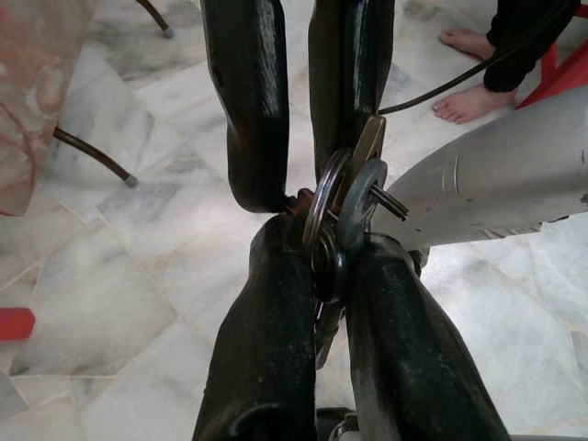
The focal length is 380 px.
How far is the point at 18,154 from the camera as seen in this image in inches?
23.56

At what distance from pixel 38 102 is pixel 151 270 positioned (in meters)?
0.391

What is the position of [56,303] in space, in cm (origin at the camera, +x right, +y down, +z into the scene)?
(-52.5, 18.1, 81.3)

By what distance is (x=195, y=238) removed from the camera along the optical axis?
34.03 inches

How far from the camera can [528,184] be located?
24.8cm

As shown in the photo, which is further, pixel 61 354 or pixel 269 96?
pixel 61 354

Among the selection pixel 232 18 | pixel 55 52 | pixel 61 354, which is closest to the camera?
pixel 232 18

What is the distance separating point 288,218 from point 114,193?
919 millimetres

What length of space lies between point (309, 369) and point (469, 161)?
27.1cm

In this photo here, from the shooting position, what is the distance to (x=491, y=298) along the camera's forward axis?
79.9cm

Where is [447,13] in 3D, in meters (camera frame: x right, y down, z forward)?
(0.460, -0.631, 1.127)

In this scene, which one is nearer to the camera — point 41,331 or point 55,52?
point 55,52

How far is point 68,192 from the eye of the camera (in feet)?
2.931

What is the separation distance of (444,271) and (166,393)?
632mm

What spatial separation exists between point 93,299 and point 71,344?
10.0cm

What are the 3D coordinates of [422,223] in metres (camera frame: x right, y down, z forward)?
(0.116, 0.003, 0.345)

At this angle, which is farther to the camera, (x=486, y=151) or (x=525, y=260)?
(x=525, y=260)

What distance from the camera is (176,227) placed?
0.872 meters

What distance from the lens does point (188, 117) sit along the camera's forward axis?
969 millimetres

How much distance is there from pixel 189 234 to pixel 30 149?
349 mm

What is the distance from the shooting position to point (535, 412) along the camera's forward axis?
28.62 inches

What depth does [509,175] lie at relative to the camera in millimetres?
257

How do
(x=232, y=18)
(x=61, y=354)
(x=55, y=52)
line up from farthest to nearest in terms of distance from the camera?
(x=61, y=354) → (x=55, y=52) → (x=232, y=18)
